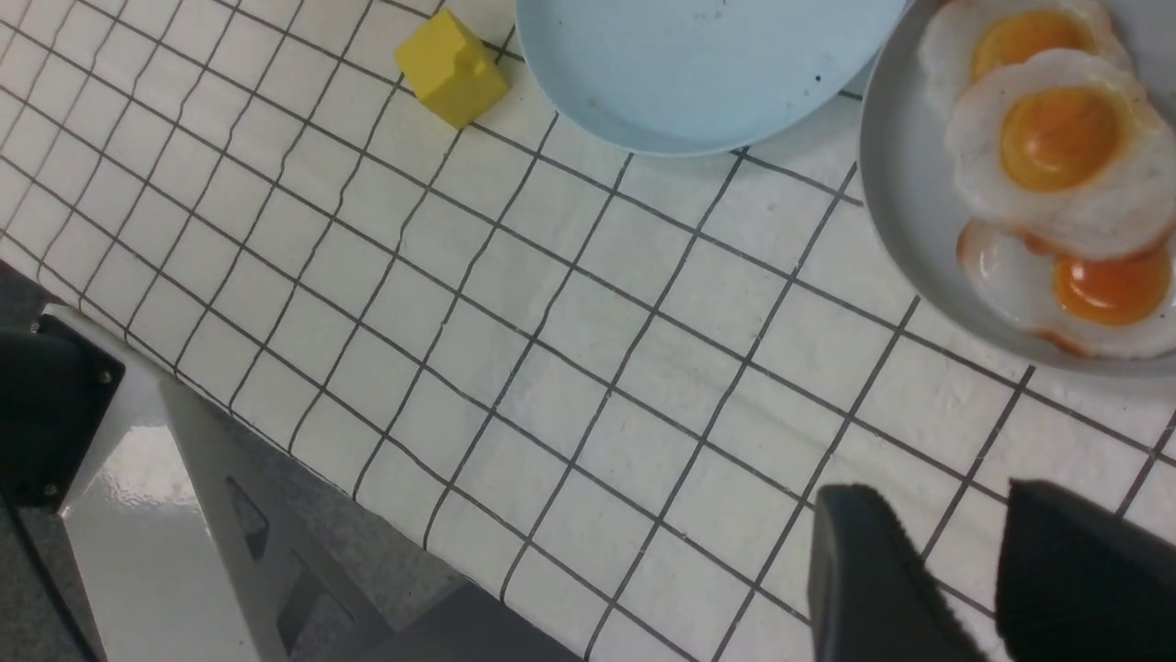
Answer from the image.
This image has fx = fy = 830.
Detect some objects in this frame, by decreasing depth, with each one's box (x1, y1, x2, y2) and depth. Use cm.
yellow cube: [395, 10, 509, 129], 40.1 cm
light blue plate: [516, 0, 905, 156], 39.3 cm
gray plate: [860, 0, 1176, 377], 33.5 cm
fried egg: [919, 0, 1133, 117], 33.3 cm
fried egg: [945, 51, 1176, 259], 30.0 cm
fried egg: [956, 221, 1176, 360], 30.0 cm

